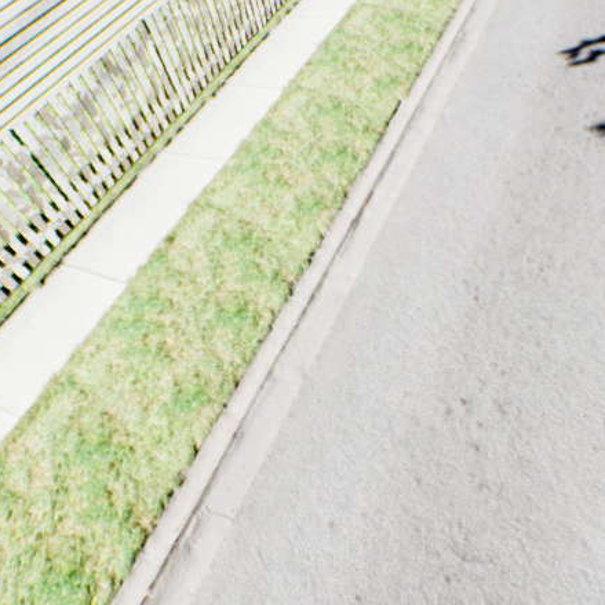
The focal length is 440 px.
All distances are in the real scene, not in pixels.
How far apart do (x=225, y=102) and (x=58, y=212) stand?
3.05 metres

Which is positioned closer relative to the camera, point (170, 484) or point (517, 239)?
point (170, 484)

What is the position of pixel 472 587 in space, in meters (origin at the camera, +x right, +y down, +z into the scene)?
(1.19, 2.00, 2.80)

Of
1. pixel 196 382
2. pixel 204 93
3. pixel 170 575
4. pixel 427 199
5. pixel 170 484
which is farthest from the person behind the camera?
pixel 204 93

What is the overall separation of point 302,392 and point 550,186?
3.66 metres

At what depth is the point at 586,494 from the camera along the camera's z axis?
9.85ft

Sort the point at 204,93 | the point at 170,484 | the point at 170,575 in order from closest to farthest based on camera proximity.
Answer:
the point at 170,575, the point at 170,484, the point at 204,93

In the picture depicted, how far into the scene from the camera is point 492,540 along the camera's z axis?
2953mm

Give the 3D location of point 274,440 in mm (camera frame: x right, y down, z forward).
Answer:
(-240, 1237, 3828)

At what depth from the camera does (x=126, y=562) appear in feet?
11.0

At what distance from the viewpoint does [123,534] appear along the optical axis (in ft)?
11.4

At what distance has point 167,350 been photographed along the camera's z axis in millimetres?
4562

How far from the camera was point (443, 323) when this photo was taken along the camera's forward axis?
13.8 feet

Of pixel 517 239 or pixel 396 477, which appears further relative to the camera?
pixel 517 239

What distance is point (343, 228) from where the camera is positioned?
16.8ft

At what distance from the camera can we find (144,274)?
17.5ft

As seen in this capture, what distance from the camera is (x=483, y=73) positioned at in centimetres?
665

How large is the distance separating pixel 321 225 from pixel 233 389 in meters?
2.20

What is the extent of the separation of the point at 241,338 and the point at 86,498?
76.5 inches

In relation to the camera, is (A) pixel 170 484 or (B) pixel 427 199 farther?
(B) pixel 427 199

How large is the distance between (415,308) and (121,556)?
11.0 ft

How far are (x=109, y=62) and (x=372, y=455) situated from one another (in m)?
5.96

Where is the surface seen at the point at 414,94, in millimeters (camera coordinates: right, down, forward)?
(1592, -2879, 6472)
